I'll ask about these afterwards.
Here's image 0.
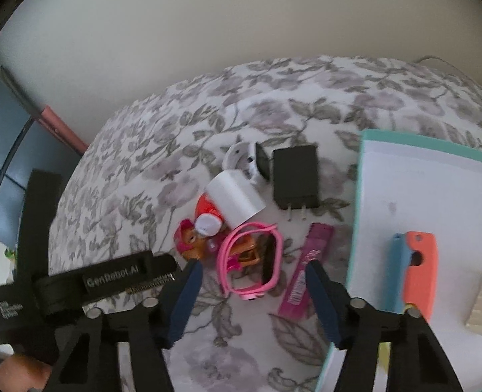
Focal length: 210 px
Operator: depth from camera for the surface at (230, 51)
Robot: The depth is 15.6 in.
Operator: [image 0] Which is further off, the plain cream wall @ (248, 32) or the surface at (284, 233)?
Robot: It would be the plain cream wall @ (248, 32).
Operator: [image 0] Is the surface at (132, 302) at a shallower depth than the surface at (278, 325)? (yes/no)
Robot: no
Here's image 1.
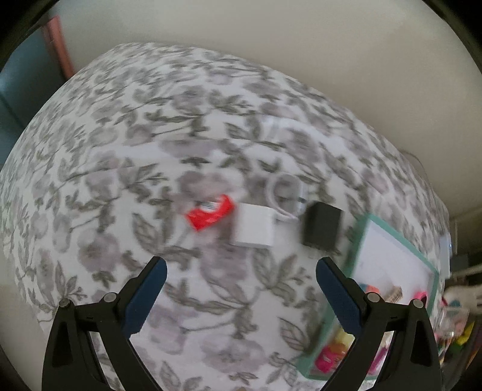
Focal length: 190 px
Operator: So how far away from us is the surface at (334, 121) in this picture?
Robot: 11.8 in from the camera.
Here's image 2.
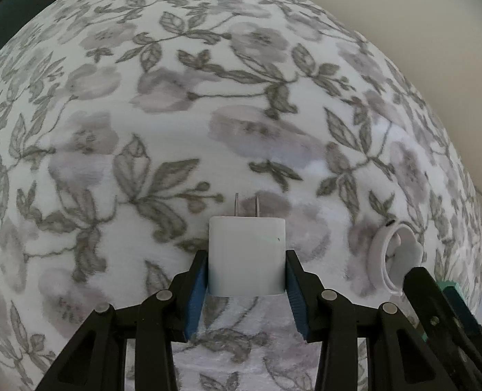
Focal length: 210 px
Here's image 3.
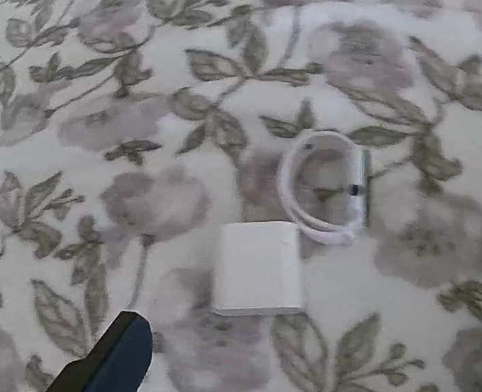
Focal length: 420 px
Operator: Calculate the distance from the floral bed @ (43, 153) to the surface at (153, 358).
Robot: The distance is about 6.1 in.
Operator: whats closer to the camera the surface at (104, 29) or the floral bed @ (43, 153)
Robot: That's the floral bed @ (43, 153).
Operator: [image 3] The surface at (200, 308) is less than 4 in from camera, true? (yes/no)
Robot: no
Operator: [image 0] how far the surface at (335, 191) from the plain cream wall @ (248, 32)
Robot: Around 15.5 in.
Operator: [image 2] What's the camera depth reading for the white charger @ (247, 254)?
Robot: It's roughly 4.2 in from the lens.
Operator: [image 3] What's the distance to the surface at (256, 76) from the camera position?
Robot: That's 10.4 in.
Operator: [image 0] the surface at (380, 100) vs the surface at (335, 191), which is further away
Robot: Probably the surface at (380, 100).
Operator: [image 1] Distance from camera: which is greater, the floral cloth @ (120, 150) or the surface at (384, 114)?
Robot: The surface at (384, 114) is farther.
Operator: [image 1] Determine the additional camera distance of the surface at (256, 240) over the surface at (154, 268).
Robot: Roughly 3.8 in farther from the camera.
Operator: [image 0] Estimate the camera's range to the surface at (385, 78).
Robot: Estimated at 8.7 in.
